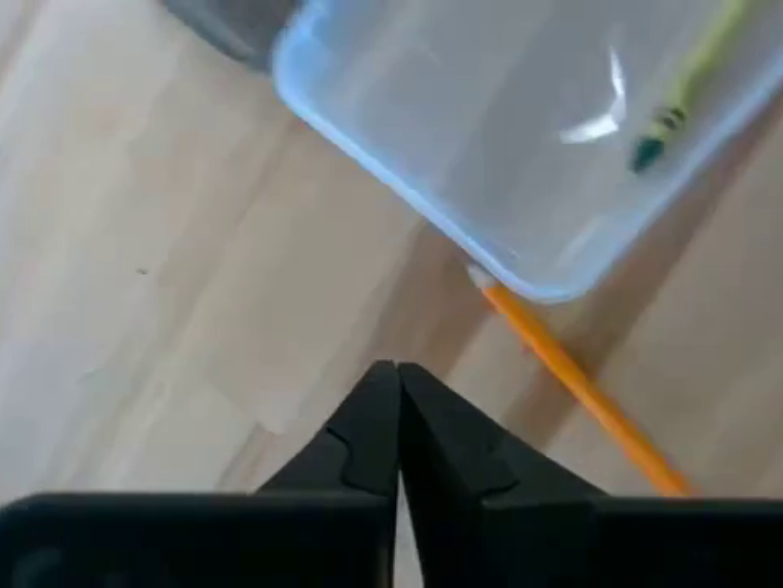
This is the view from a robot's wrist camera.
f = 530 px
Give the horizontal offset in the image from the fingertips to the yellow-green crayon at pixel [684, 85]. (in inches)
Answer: right 4.1
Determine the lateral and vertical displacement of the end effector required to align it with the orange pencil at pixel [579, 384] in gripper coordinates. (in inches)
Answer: right 2.7 and down 1.5
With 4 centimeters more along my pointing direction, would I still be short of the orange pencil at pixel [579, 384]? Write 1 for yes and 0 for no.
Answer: 1
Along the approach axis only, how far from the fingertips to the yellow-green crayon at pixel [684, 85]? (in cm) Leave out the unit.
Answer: 9.8
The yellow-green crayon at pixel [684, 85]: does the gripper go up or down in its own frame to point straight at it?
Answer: up
